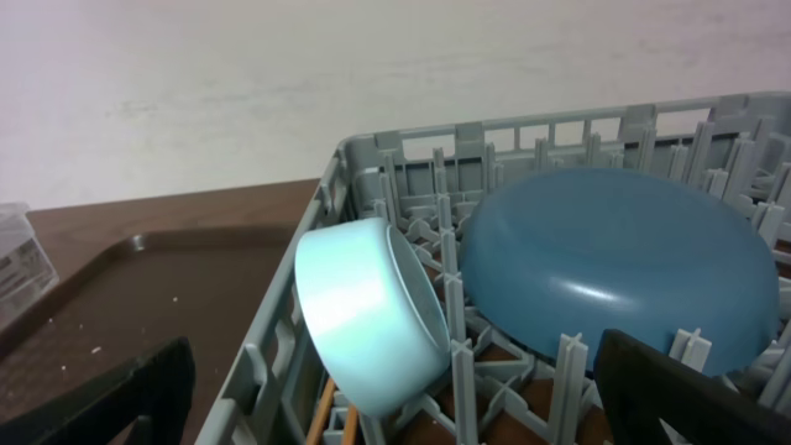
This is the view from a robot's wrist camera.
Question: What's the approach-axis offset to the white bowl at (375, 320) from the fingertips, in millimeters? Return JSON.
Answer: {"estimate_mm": 81}

